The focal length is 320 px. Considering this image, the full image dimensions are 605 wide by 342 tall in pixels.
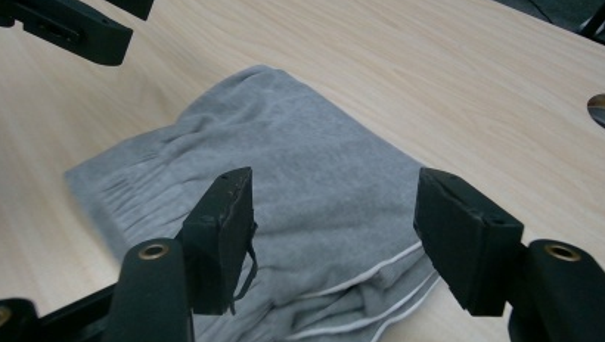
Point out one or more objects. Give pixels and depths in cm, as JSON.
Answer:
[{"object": "garment", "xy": [289, 186], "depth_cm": 21.4}]

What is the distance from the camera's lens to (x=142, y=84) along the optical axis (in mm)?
305

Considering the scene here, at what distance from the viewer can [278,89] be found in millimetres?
268

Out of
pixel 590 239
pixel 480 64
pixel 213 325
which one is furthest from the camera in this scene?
pixel 480 64

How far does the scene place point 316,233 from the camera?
0.20 metres

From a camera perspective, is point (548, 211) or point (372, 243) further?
point (548, 211)

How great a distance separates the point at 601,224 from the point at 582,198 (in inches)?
0.80

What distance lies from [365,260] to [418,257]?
0.104 feet

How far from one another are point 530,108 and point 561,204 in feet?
0.30

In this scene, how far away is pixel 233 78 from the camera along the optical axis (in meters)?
0.27

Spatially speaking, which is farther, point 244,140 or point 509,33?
point 509,33

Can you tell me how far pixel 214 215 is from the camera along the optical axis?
0.07 meters

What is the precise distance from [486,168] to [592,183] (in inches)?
2.94

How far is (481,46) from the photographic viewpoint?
1.036 feet

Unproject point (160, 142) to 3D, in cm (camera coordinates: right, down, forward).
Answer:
(-10.9, -2.2, 24.6)

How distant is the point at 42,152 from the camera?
0.27m

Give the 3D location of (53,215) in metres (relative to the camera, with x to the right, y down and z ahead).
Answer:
(-0.181, 0.033, 0.234)

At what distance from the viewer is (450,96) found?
28.2cm
